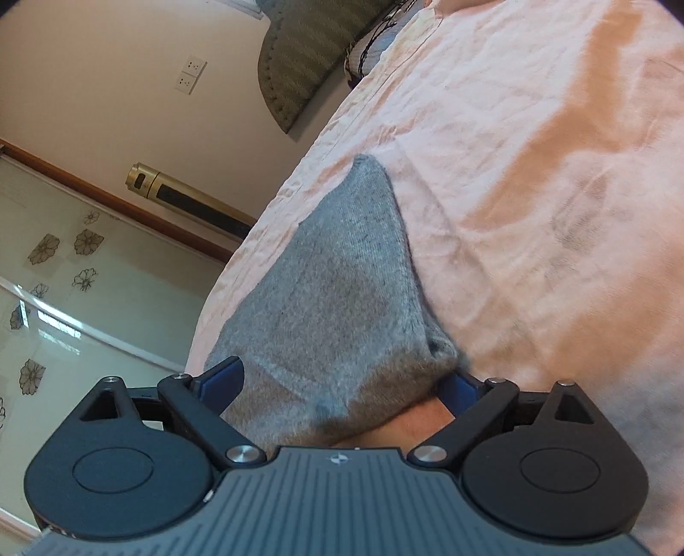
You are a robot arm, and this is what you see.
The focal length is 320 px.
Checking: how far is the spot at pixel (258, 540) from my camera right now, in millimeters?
35 millimeters

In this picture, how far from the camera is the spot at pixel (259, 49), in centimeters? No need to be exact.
101 centimeters

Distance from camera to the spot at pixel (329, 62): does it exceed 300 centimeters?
no

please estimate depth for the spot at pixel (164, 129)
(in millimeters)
1168 millimeters

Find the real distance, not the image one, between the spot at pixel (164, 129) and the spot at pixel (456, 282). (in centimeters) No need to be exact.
150 centimeters

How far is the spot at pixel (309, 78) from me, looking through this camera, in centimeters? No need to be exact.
109 centimeters

